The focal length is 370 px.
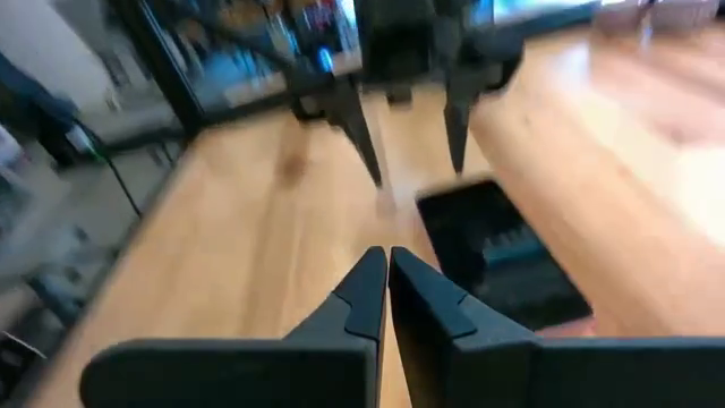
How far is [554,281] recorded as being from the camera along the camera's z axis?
0.770 feet

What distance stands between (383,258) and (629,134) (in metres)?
0.341

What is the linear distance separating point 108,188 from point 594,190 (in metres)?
0.623

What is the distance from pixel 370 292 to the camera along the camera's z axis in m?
0.075

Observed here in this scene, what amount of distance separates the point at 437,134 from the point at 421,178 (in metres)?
0.084

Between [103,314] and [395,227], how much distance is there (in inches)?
10.80

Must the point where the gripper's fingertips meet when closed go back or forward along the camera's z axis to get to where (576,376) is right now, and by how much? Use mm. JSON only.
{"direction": "back", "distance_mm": 74}

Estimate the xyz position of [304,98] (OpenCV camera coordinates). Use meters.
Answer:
(-0.046, -0.086, 0.296)

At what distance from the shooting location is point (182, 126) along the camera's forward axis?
2.026 ft

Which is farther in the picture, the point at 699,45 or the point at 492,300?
the point at 699,45

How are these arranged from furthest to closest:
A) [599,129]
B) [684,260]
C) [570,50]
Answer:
[570,50], [599,129], [684,260]

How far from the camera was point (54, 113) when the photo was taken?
571 millimetres

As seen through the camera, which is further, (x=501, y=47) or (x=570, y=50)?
(x=570, y=50)

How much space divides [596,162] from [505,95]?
166 millimetres

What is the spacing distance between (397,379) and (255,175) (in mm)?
318

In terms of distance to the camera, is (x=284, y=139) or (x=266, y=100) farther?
(x=266, y=100)

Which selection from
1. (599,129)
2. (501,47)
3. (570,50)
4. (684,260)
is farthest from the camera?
(570,50)

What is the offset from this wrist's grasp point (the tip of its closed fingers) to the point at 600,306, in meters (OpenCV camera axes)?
(0.130, 0.041, 0.105)

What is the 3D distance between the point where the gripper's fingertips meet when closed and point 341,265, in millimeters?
191

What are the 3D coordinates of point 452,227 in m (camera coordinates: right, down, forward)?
(0.073, 0.018, 0.297)

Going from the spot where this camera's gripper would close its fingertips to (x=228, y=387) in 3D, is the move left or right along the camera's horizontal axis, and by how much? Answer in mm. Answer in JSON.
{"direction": "left", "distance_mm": 23}

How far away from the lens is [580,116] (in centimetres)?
37.0

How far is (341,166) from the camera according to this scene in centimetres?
41.7

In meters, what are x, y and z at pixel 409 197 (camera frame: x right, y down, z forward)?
(0.044, -0.007, 0.341)

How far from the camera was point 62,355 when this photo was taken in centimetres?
30.1

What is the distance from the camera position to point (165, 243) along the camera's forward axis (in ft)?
1.286

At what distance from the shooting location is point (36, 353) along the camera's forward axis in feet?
0.931
